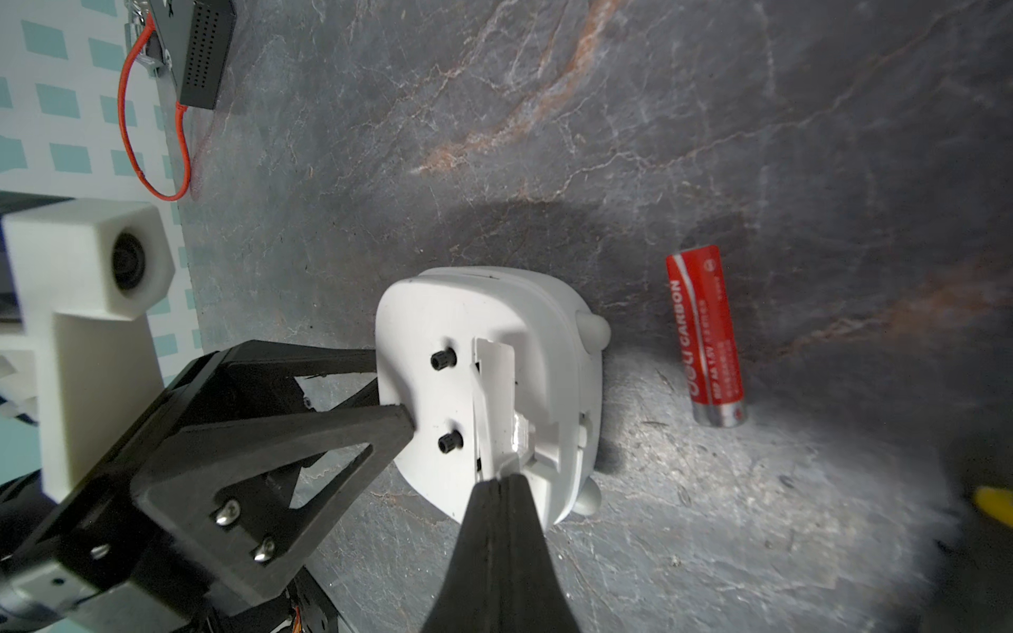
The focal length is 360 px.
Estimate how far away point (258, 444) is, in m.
0.123
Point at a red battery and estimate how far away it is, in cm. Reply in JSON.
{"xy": [694, 271], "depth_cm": 9.7}
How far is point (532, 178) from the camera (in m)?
0.137
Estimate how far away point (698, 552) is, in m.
0.121
